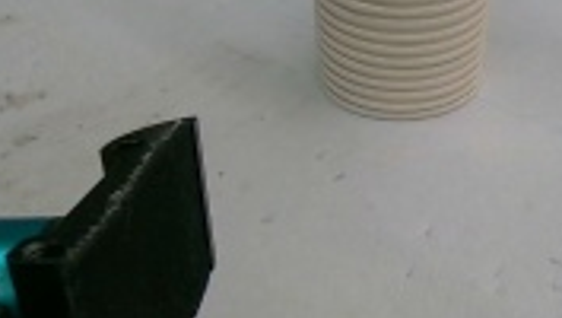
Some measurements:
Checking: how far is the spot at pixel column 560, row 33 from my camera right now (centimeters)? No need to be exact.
32 cm
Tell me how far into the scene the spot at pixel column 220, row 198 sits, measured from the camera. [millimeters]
257 mm
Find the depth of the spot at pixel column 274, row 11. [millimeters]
362 mm
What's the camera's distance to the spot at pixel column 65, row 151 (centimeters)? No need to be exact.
29 cm
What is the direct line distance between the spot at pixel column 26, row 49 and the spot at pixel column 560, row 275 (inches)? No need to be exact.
10 in
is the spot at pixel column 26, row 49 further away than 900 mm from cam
no
